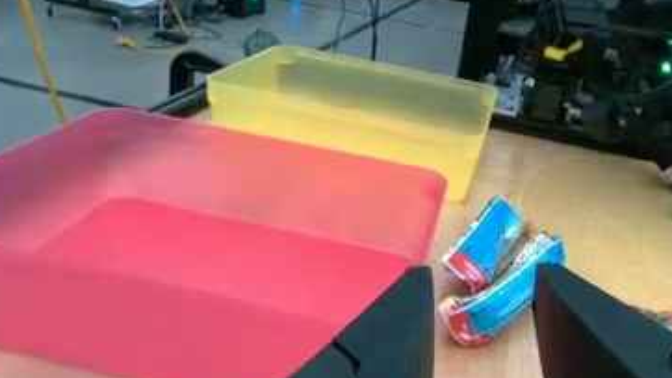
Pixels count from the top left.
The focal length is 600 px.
I'd like the distance from the camera to the surface at [626, 117]. Measure in mm. Roughly is fine. Number only.
575

If I'm looking through this camera, how far away is the surface at [32, 119] in mm? Roughly is fine. Number only.
2552

Range to the surface at [43, 182] in mm? Roughly is fine. Number only.
410

Check which of the surface at [500, 130] and the surface at [260, 239] is farther from the camera.
surface at [500, 130]

